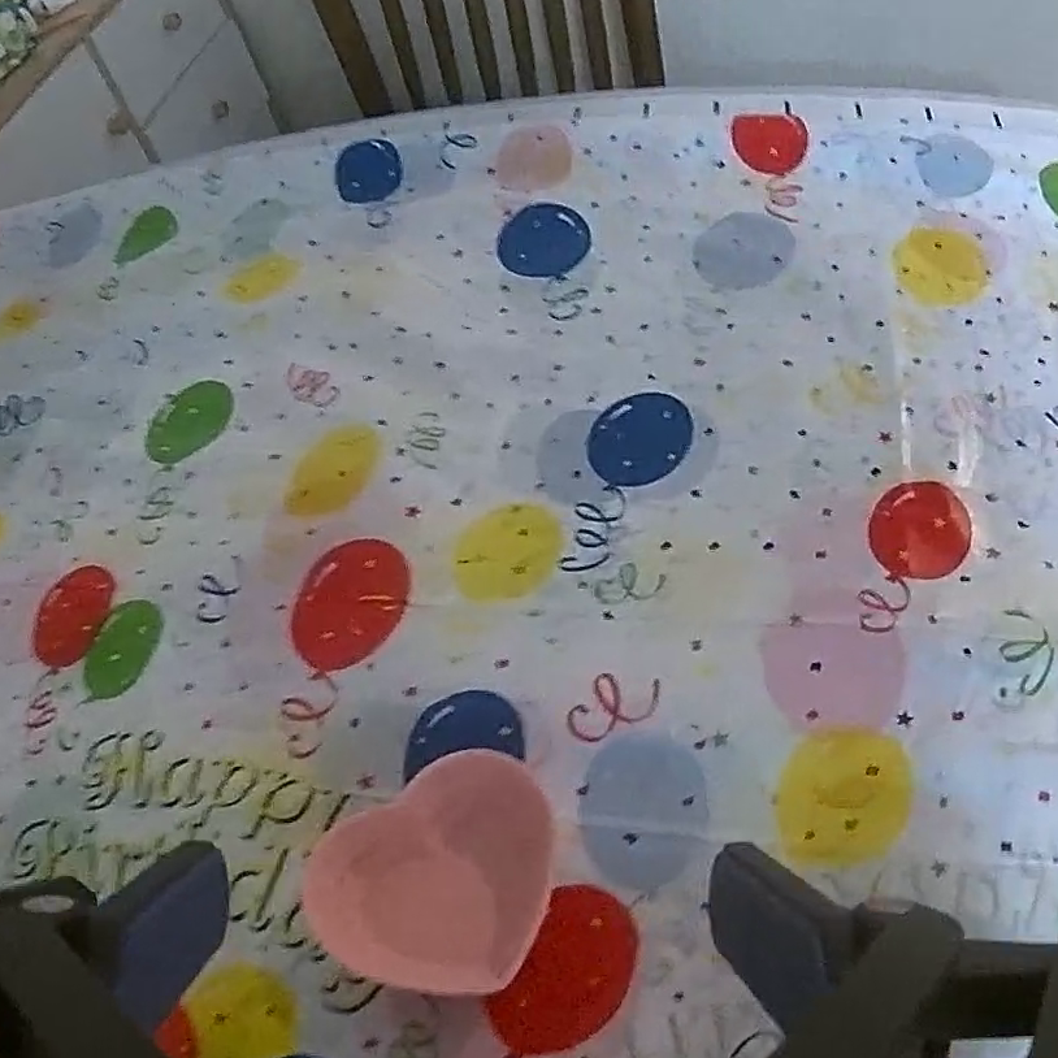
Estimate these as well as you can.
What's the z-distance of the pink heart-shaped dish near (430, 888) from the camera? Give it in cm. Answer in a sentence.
The range from the camera to the pink heart-shaped dish near (430, 888) is 28.4 cm.

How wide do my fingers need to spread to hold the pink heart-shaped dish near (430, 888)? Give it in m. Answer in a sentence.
The pink heart-shaped dish near (430, 888) is roughly 0.074 m across.

